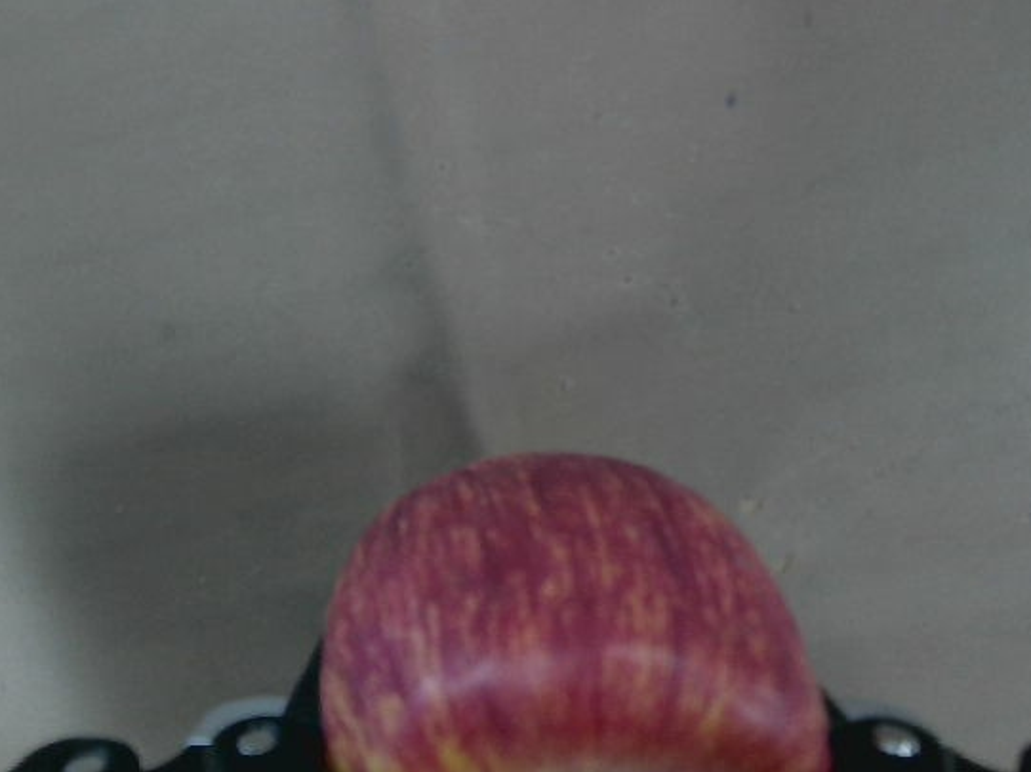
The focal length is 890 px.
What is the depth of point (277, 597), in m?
0.179
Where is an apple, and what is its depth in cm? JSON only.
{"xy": [557, 641], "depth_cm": 10.2}
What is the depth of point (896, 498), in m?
0.174
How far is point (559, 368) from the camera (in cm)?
16.8
